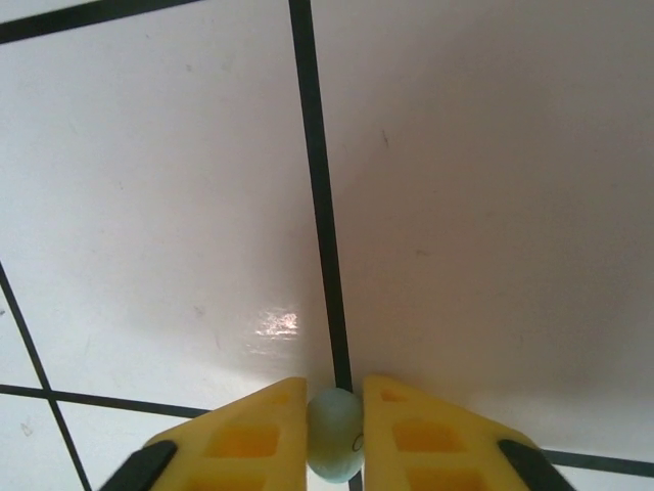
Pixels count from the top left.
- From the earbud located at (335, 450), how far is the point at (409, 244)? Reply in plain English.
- Roughly 4.7 cm.
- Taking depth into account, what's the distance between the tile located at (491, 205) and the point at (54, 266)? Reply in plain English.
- About 11.0 cm, straight-line.
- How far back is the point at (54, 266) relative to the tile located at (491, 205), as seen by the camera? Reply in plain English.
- It's 3.6 cm farther away.
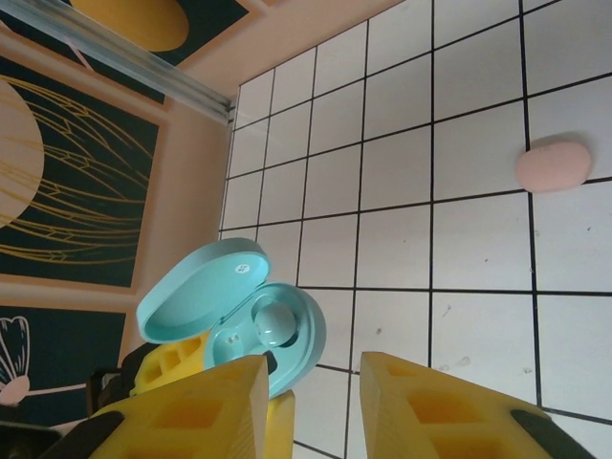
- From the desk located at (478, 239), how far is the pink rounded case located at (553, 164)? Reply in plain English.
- Roughly 9.6 cm.
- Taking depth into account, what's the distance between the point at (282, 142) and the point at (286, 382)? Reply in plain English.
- About 53.5 cm, straight-line.
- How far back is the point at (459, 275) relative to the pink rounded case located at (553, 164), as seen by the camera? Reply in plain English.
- It's 5.7 cm farther away.
